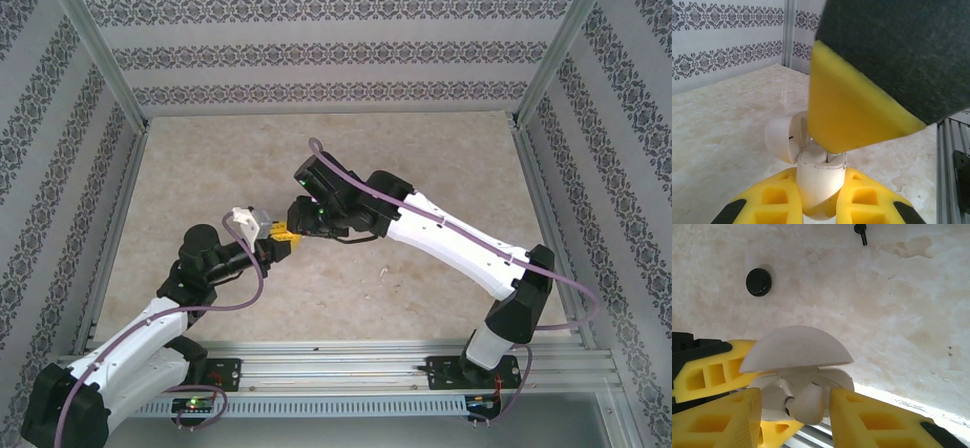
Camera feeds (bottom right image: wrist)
Using the gripper's own axes, the move from the fingertips to the open lid near (794, 349) is 0.1 cm left, 1.6 cm up and 1.3 cm forward.
